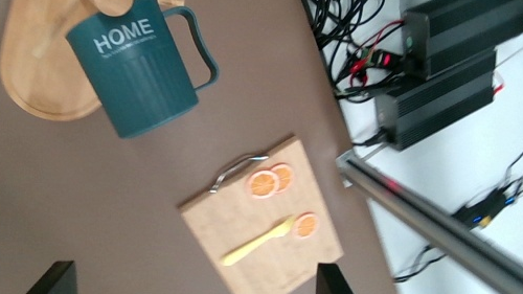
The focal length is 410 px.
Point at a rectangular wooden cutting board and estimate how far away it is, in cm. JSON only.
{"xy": [226, 218], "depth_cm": 70.5}
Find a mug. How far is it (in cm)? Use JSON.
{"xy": [129, 58], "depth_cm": 31.1}
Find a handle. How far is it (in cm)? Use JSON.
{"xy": [180, 10], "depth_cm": 39.4}
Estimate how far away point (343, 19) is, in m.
0.651
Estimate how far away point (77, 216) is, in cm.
61.4
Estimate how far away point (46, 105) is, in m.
0.527
